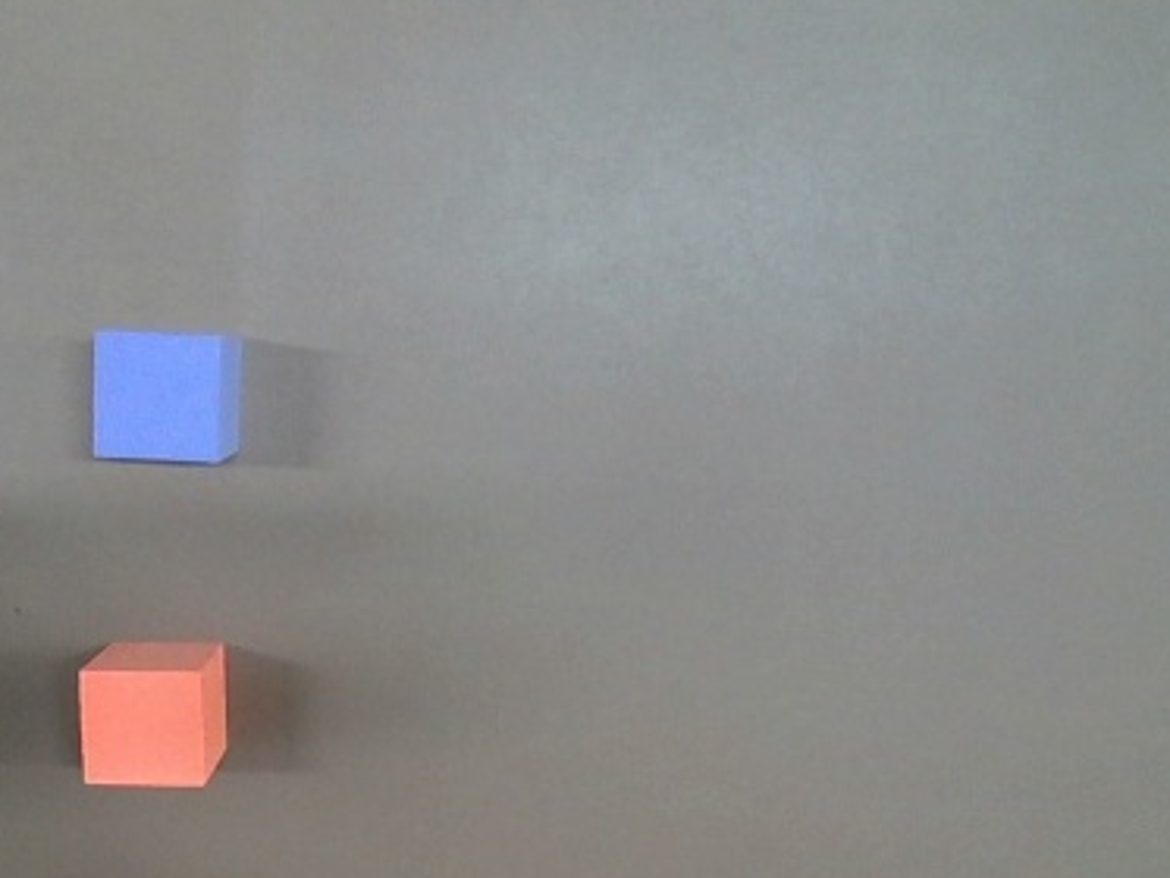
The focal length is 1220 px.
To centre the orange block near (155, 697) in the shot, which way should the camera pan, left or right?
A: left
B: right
A
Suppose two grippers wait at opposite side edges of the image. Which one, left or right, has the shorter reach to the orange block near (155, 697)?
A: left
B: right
A
